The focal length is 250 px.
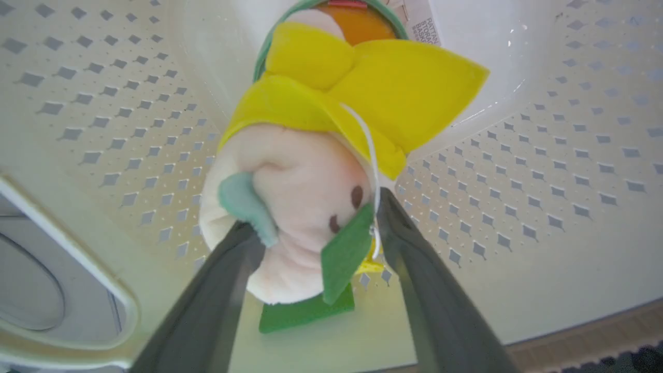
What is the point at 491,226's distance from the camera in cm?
13.4

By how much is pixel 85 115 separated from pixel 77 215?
0.052 metres

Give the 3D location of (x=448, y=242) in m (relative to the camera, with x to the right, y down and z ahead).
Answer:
(0.067, 0.034, 0.140)

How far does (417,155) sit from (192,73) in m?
0.190

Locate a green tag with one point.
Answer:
(344, 250)

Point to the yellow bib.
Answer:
[362,88]

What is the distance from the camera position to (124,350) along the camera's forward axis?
4.06 inches

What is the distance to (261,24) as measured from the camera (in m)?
0.185

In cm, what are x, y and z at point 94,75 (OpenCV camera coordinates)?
(-12.5, -5.7, 13.0)

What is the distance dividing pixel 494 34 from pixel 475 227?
142 millimetres

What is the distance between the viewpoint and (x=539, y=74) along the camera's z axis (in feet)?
0.569

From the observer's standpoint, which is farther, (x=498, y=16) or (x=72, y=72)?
(x=498, y=16)

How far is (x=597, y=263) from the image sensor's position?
9.6 centimetres

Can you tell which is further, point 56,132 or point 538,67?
point 538,67

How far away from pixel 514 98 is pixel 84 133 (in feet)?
0.902

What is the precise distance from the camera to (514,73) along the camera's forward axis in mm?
185

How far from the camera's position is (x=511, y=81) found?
0.188 metres

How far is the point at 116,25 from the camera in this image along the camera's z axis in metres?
0.141
